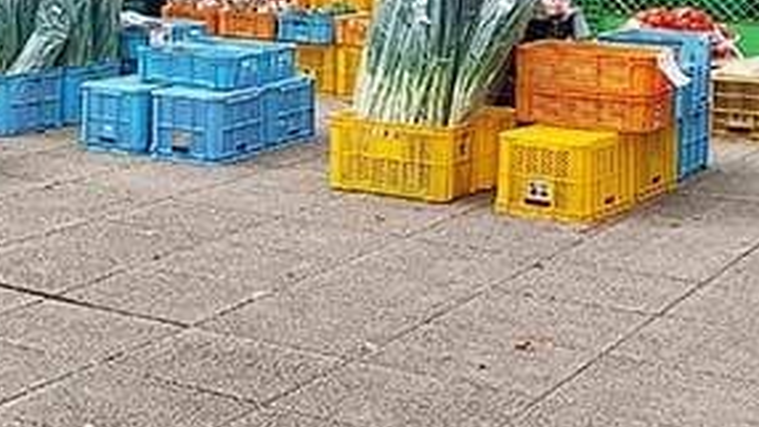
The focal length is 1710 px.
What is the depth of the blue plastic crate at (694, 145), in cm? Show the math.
Edge pixels: (694, 115), (695, 175)
Physical size ≈ 30.7 cm
Size in pixels = √((695 - 694)² + (175 - 115)²) = 60 px
Distance from the camera = focal length × physical size / size in pixels = 1710 × 30.7 / 60 = 875.0 cm
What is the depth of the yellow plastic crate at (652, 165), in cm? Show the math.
Edge pixels: (673, 124), (633, 206)
Physical size ≈ 42.8 cm
Size in pixels = √((673 - 633)² + (206 - 124)²) = 91 px
Distance from the camera = focal length × physical size / size in pixels = 1710 × 42.8 / 91 = 804.3 cm
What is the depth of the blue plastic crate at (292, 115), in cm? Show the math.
Edge pixels: (289, 77), (289, 144)
Physical size ≈ 37.0 cm
Size in pixels = 144 - 77 = 67 px
Distance from the camera = focal length × physical size / size in pixels = 1710 × 37.0 / 67 = 944.3 cm
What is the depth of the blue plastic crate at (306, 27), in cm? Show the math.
Edge pixels: (277, 25), (336, 28)
Physical size ≈ 38.3 cm
Size in pixels = √((336 - 277)² + (28 - 25)²) = 59 px
Distance from the camera = focal length × physical size / size in pixels = 1710 × 38.3 / 59 = 1110.1 cm
